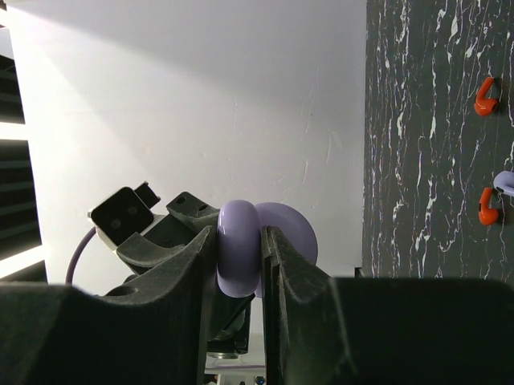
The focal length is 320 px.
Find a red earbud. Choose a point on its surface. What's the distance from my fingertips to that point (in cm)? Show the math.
Where the fingertips would meet: pixel (240, 231), depth ~ 14.9 cm
Red earbud: pixel (486, 106), depth ~ 26.5 cm
Ahead = object depth - fingertip depth = 26.5 - 14.9 = 11.6 cm
Right of the fingertips ~ 20.2 cm
Down from the fingertips ~ -9.2 cm
Straight-line distance = sqrt(ahead**2 + right**2 + down**2) = sqrt(11.6**2 + 20.2**2 + (-9.2)**2) = 25.0 cm
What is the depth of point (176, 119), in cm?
83.5
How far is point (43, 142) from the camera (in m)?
0.884
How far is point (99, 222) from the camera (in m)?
0.267
